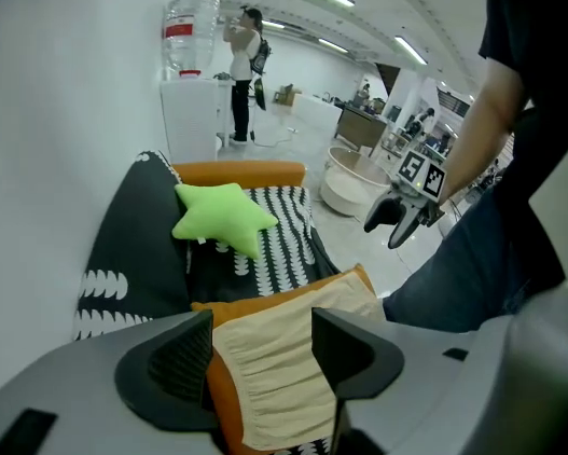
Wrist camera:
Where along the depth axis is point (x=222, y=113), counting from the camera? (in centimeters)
158.0
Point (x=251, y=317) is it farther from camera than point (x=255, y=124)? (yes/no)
No.
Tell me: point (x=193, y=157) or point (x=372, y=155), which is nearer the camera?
point (x=193, y=157)
